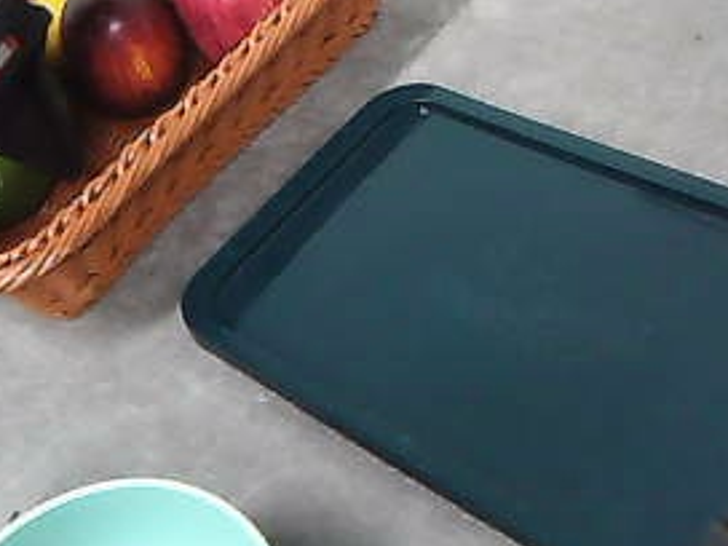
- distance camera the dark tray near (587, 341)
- 17.5 inches
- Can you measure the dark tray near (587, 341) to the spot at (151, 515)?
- 6.6 inches
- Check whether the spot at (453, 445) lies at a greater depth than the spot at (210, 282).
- no
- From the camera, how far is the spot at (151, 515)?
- 15.3 inches
